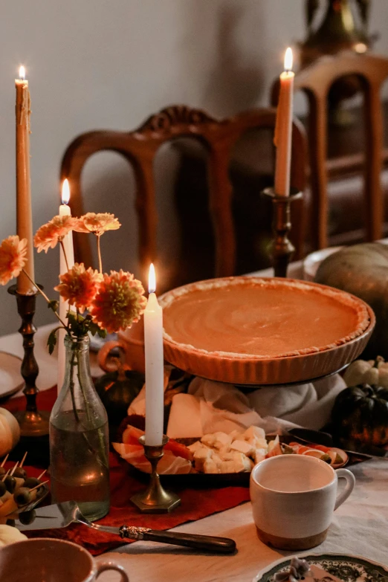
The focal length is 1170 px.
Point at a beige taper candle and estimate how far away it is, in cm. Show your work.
Position in the image: (24, 180)
Endpoints: (21, 67), (26, 292)
Span in pixels = √((26 - 21)² + (292 - 67)²) = 225 px
True span ≈ 27.6 cm
Depth = focal length · true span / span in pixels = 1170 · 27.6 / 225 = 143.5 cm
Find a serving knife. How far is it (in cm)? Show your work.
Position in the image: (125, 531)
Endpoints: (19, 514), (235, 547)
Span in pixels = √((235 - 19)² + (547 - 514)²) = 219 px
True span ≈ 24.3 cm
Depth = focal length · true span / span in pixels = 1170 · 24.3 / 219 = 129.8 cm
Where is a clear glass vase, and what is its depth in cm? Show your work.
Position in the image: (79, 436)
Endpoints: (73, 338), (85, 516)
Span in pixels = √((85 - 73)² + (516 - 338)²) = 178 px
True span ≈ 20.2 cm
Depth = focal length · true span / span in pixels = 1170 · 20.2 / 178 = 132.8 cm
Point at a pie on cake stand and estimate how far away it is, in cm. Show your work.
Position in the image: (263, 330)
Endpoints: (165, 328), (372, 330)
Span in pixels = √((372 - 165)² + (330 - 328)²) = 207 px
True span ≈ 27.6 cm
Depth = focal length · true span / span in pixels = 1170 · 27.6 / 207 = 156.0 cm
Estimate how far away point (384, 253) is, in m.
1.84
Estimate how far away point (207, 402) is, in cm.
150.6
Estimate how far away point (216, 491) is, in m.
1.42
